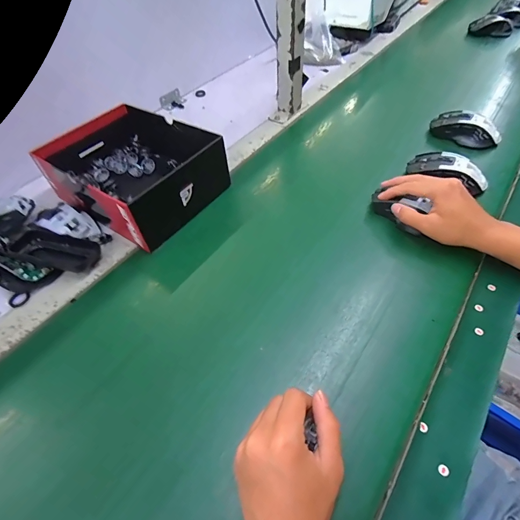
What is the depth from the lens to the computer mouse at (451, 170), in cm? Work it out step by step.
Edges: (409, 161), (487, 186)
Actual span parallel to the image plane ≈ 13.1 cm
Span in pixels = sqrt((487 - 409)^2 + (186 - 161)^2) = 82 px
Focal length ≈ 320 px
Distance = focal length * actual span / span in pixels = 320 * 13.1 / 82 = 51.1 cm
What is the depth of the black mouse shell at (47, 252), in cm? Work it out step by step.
Edges: (14, 240), (98, 262)
Actual span parallel to the image plane ≈ 12.1 cm
Span in pixels = sqrt((98 - 14)^2 + (262 - 240)^2) = 87 px
Distance = focal length * actual span / span in pixels = 320 * 12.1 / 87 = 44.5 cm
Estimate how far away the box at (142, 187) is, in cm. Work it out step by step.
Edges: (109, 226), (220, 135)
Actual span parallel to the image plane ≈ 23.2 cm
Span in pixels = sqrt((220 - 109)^2 + (226 - 135)^2) = 144 px
Distance = focal length * actual span / span in pixels = 320 * 23.2 / 144 = 51.6 cm
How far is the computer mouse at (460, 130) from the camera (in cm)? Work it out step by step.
Edges: (430, 121), (501, 138)
Actual span parallel to the image plane ≈ 13.2 cm
Span in pixels = sqrt((501 - 430)^2 + (138 - 121)^2) = 73 px
Distance = focal length * actual span / span in pixels = 320 * 13.2 / 73 = 57.9 cm
